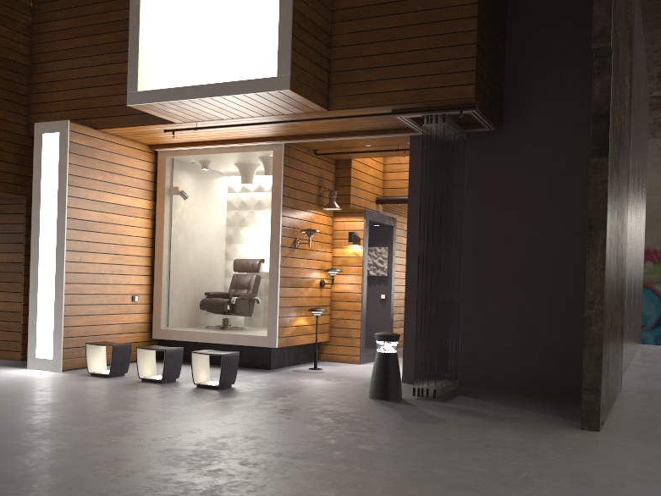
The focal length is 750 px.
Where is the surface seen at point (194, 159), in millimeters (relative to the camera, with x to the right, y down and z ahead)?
(-1970, -1275, 10827)

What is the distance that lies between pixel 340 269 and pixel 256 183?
1981 millimetres

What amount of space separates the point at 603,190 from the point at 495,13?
2.86 m

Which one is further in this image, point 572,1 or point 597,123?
point 572,1

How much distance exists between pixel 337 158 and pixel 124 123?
3.31 metres

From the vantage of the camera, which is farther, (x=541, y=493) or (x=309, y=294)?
(x=309, y=294)

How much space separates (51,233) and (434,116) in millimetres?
4823

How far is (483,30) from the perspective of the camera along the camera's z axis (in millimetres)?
7911

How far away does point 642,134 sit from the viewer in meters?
14.8

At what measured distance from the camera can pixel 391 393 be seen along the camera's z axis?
7709 millimetres

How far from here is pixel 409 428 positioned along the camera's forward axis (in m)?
6.19

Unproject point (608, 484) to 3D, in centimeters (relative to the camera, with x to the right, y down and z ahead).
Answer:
(171, 146, 462)

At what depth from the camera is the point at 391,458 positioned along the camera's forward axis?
5.08 m

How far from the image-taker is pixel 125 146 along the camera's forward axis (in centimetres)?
1010

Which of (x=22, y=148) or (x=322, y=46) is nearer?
(x=322, y=46)

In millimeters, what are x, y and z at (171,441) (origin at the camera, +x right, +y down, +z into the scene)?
(-1153, 1401, 5324)

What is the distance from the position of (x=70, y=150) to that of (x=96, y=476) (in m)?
5.77

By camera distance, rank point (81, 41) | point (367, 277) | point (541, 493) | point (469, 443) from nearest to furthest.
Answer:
point (541, 493) < point (469, 443) < point (81, 41) < point (367, 277)

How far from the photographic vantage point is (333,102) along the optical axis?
823 centimetres

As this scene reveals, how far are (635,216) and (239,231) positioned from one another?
6.59m

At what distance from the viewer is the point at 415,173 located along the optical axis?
9291mm

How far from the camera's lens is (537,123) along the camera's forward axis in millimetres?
8738

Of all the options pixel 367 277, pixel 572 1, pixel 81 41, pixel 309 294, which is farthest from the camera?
pixel 367 277
